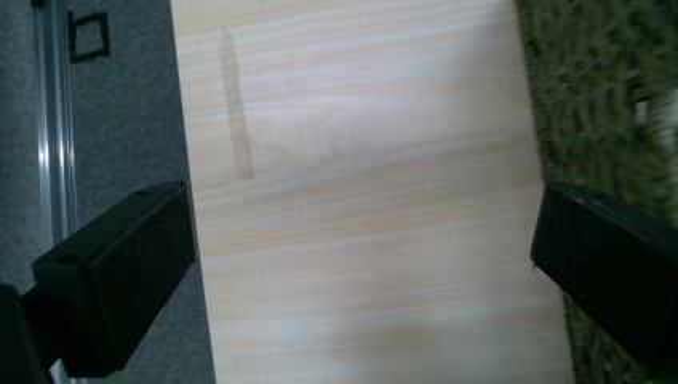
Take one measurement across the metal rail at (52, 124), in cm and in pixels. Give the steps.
Physical size ~ 8.0 cm
Edges: (37, 125), (70, 123)
Size in pixels = sqrt((70 - 37)**2 + (125 - 123)**2) = 33 px
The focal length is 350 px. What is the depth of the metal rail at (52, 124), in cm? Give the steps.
Distance from the camera = focal length * physical size / size in pixels = 350 * 8.0 / 33 = 84.8 cm
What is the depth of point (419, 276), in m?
0.182
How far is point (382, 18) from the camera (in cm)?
19.3
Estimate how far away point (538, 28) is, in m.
0.169
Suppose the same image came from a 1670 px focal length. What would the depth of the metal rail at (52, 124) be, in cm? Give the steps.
Distance from the camera = focal length * physical size / size in pixels = 1670 * 8.0 / 33 = 404.8 cm
